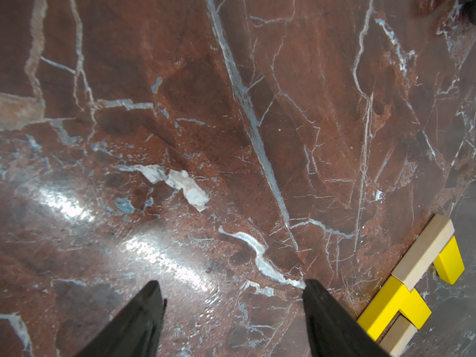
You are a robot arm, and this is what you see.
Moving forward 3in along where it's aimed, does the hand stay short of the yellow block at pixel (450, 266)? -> Yes
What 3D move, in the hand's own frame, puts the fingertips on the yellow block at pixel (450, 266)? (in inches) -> Right by 11.3in, then down by 5.2in, then forward by 4.9in
